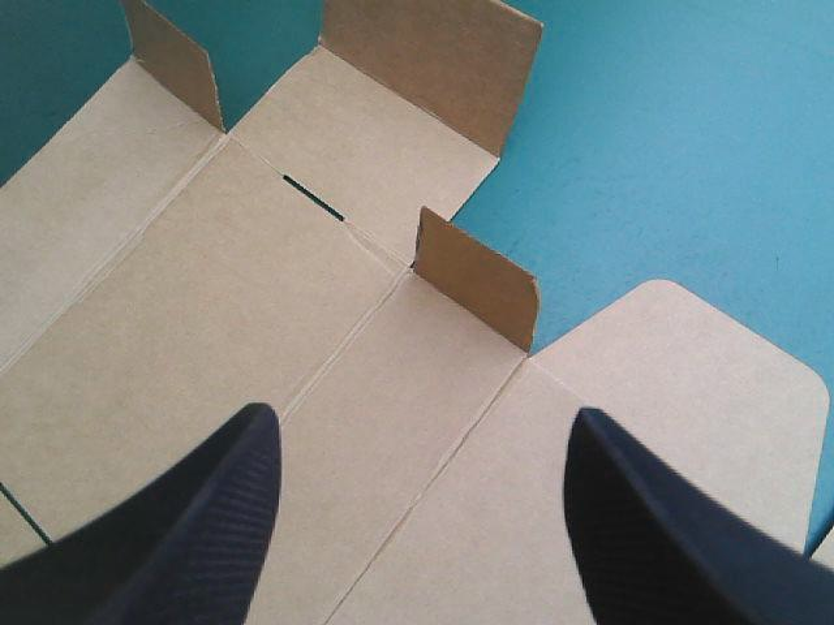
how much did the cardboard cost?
Can't tell from the photo
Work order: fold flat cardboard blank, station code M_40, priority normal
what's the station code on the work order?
M_40
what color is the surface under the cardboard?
Teal blue
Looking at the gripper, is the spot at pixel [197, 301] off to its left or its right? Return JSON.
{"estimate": "left"}
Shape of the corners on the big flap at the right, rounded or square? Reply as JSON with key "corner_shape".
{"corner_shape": "rounded"}
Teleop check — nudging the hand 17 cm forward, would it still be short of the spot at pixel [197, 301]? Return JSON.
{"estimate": true}
